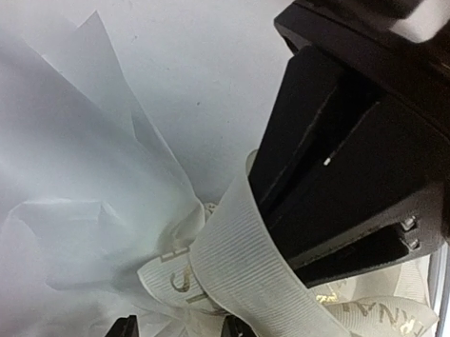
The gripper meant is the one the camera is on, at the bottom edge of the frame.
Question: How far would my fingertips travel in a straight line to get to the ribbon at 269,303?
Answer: 32 millimetres.

